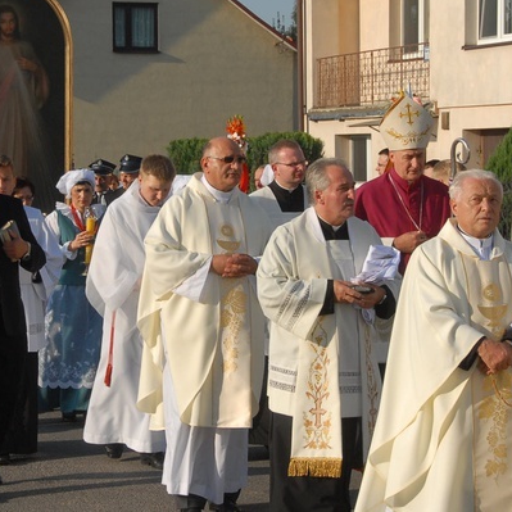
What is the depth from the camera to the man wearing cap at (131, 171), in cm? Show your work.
Edges: (132, 154), (123, 190)
True size across the line of sight ≈ 30.3 cm
Size in pixels = √((132 − 123)² + (190 − 154)²) = 37 px
Focal length ≈ 1390 px
Depth = focal length × true size / size in pixels = 1390 × 30.3 / 37 = 1138.3 cm
